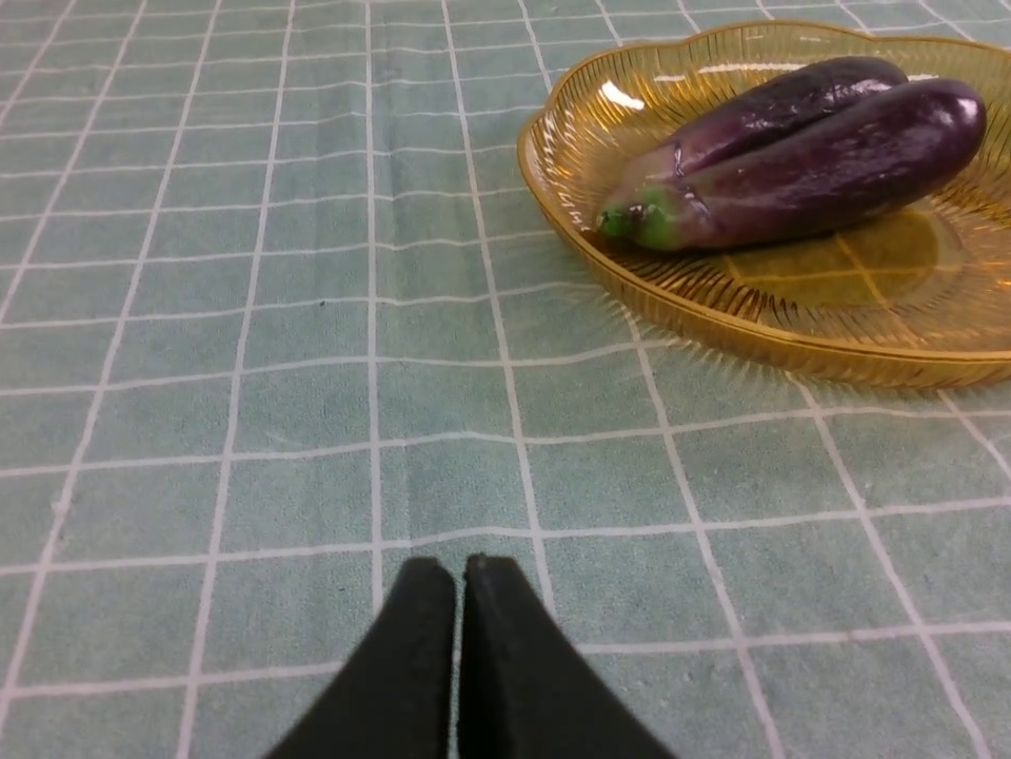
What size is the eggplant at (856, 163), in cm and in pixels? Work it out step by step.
Actual size: about 14.9 cm
Edges: (642, 246), (986, 113)
Size in the image = sqrt((986 - 642)^2 + (246 - 113)^2) = 369 px
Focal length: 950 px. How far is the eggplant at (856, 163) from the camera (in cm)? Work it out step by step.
Distance = focal length * actual size / size in the image = 950 * 14.9 / 369 = 38.4 cm
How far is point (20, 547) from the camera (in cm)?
28.2
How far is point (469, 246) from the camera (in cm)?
39.6
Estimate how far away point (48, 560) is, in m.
0.28
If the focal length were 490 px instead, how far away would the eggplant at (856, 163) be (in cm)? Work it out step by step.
Distance = focal length * actual size / size in the image = 490 * 14.9 / 369 = 19.8 cm
